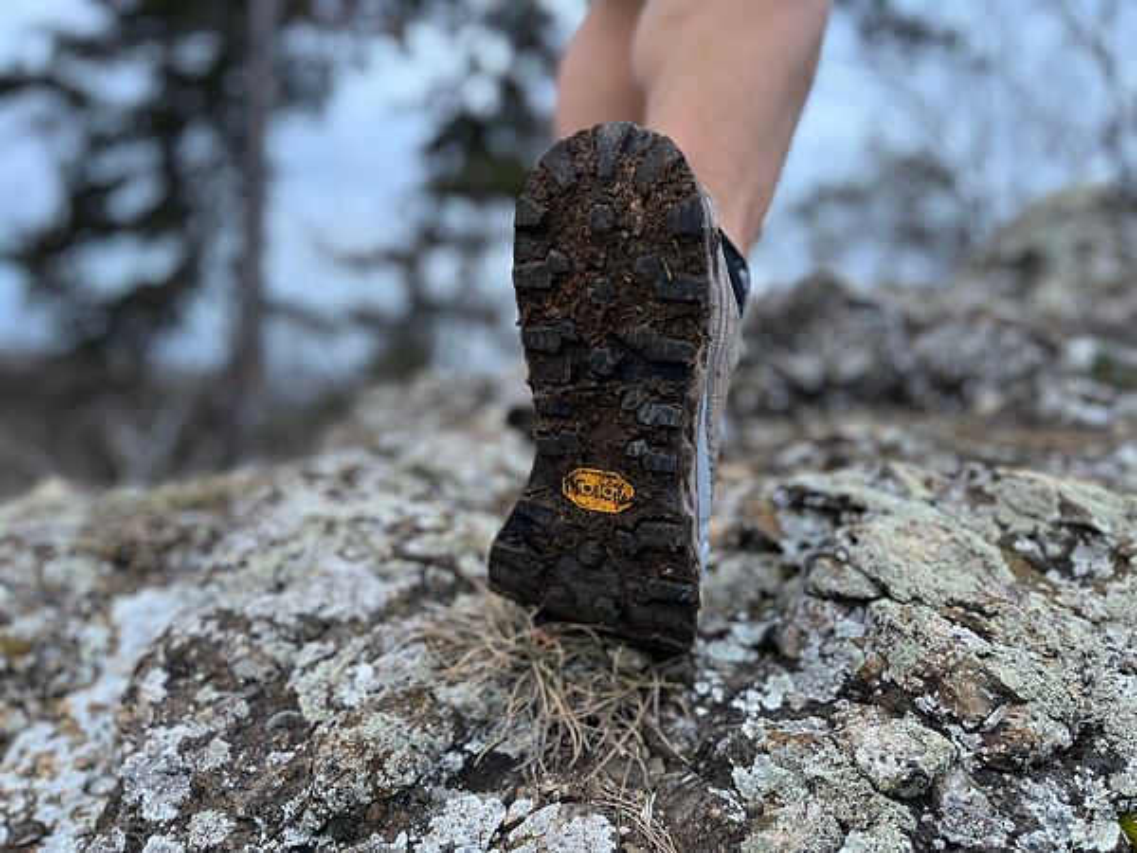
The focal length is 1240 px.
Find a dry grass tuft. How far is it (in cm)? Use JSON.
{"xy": [556, 683], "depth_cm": 66.1}
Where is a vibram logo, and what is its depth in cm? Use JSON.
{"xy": [597, 490], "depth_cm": 60.3}
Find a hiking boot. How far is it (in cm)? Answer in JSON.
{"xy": [618, 385], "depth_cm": 58.9}
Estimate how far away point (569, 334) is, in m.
0.588
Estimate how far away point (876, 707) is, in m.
0.616
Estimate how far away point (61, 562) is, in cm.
89.0
